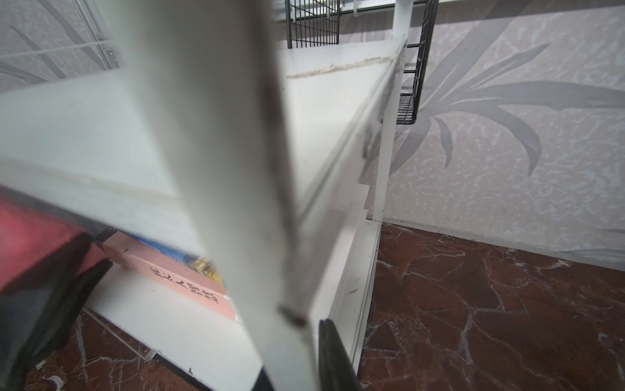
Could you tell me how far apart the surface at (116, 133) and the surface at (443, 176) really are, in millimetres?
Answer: approx. 505 millimetres
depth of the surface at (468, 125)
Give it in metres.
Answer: approx. 0.382 metres
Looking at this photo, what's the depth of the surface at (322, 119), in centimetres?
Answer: approx. 6.9 centimetres
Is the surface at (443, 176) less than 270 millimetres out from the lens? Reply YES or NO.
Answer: NO
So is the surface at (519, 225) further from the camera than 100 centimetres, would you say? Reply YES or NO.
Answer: NO
